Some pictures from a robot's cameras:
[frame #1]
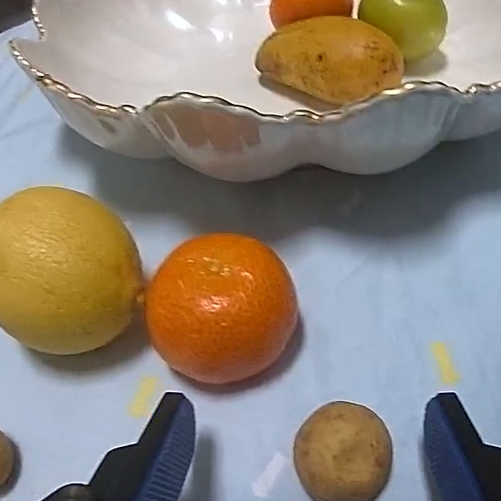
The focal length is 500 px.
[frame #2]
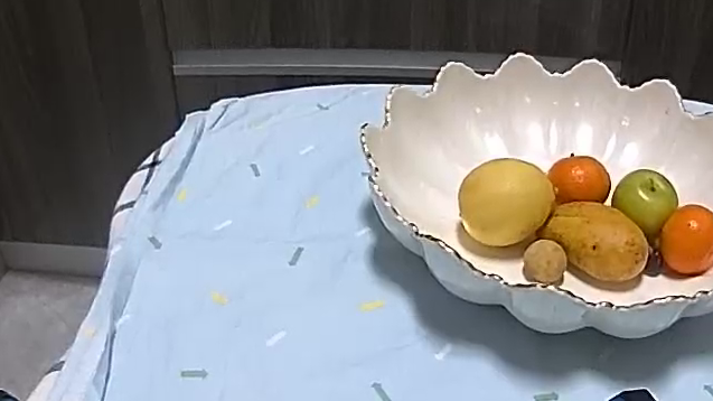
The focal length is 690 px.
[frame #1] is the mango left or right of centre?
Right
